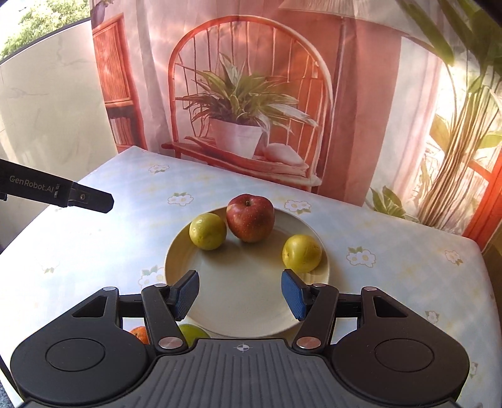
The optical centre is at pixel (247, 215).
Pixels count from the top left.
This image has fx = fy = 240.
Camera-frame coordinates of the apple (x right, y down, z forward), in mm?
(13, -1, 281)
